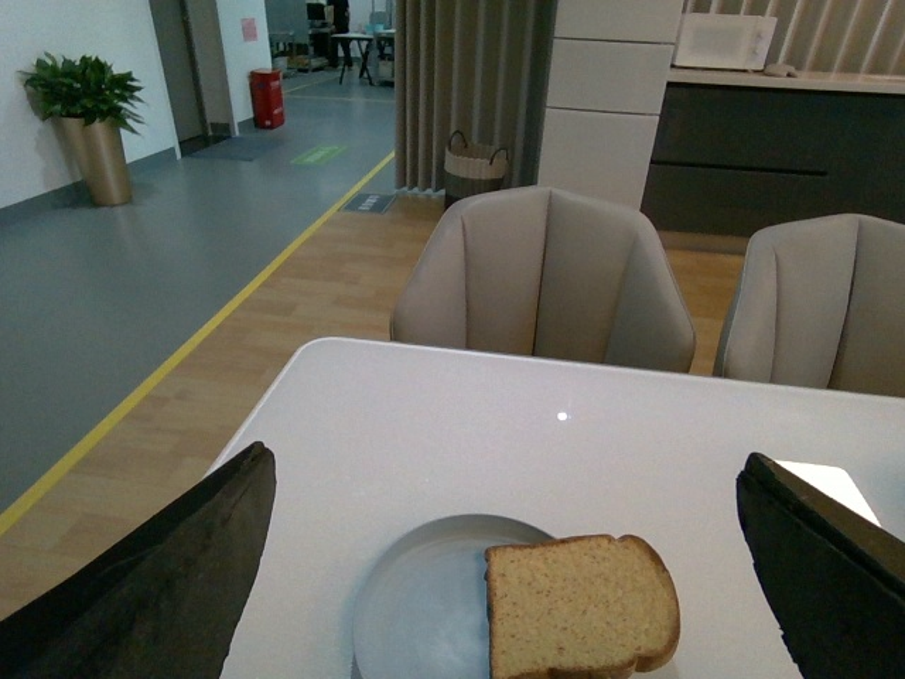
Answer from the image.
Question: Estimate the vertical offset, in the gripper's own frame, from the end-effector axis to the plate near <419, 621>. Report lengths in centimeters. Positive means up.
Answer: -33.9

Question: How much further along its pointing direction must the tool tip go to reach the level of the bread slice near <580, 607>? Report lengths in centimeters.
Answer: 18.5

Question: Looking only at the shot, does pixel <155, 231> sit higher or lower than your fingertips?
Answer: higher

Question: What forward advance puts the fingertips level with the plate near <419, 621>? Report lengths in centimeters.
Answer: 19.6

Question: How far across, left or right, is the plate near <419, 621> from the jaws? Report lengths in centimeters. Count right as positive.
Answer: -3.3

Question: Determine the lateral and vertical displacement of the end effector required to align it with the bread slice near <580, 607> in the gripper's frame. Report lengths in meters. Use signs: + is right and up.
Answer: [+0.087, -0.305]

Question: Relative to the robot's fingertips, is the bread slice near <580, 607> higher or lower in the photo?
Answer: lower

